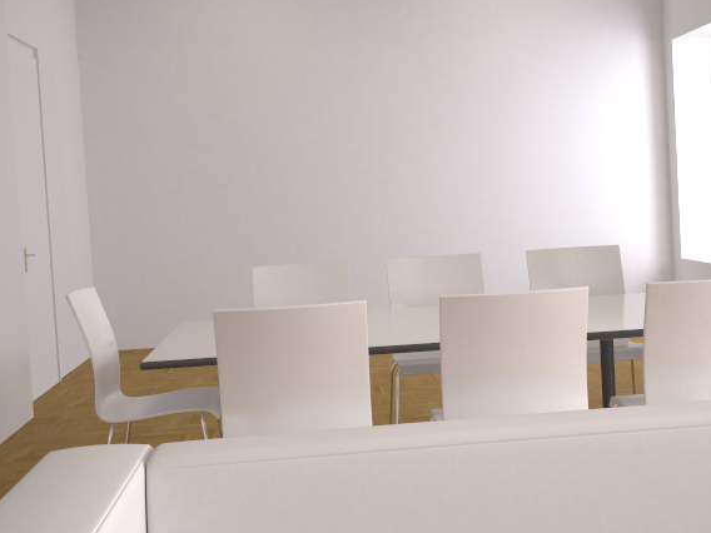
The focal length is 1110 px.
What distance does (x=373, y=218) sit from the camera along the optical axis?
9856 mm

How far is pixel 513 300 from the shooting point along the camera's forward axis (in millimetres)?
3428

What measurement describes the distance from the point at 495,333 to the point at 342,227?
642cm

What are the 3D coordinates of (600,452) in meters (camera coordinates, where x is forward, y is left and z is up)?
(1.82, -0.40, -0.31)

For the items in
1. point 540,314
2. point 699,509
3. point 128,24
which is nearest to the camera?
point 699,509

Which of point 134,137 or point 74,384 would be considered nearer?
point 74,384

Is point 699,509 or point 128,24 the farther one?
point 128,24

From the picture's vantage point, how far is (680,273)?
9821 mm

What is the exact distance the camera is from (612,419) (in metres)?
1.85

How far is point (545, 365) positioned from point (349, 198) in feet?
21.0

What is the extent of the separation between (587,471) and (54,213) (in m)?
7.20

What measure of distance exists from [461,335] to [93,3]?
7124mm

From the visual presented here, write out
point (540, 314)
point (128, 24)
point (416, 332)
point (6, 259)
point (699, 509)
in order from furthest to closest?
1. point (128, 24)
2. point (6, 259)
3. point (416, 332)
4. point (540, 314)
5. point (699, 509)

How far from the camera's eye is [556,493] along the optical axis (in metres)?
1.80

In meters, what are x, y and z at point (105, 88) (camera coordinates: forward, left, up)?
(9.69, 2.16, 1.55)

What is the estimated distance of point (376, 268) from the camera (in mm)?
9881

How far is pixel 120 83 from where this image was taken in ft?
31.8

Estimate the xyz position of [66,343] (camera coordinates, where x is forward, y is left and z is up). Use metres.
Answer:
(8.65, 2.22, -0.59)

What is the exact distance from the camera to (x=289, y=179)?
32.2ft

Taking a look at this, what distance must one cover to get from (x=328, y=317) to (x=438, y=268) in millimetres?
2147

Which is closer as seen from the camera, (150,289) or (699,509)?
(699,509)

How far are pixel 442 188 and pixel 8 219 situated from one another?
14.3 feet

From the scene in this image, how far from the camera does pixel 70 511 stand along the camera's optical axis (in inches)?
59.9
